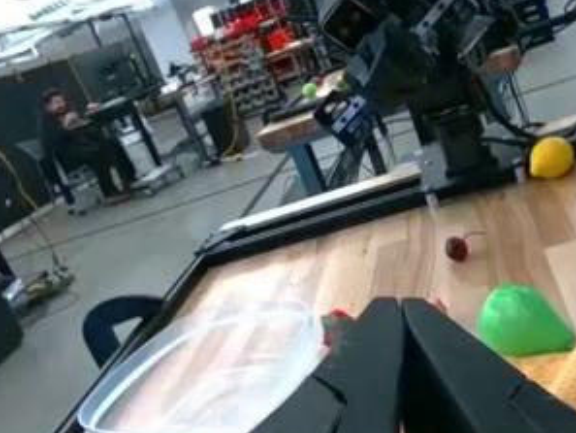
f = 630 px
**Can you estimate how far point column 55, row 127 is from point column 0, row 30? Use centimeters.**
90.9

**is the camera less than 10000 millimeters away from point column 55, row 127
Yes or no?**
yes

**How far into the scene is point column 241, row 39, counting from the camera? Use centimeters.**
537.3

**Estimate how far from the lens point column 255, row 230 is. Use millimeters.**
890

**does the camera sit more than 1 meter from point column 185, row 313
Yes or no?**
no

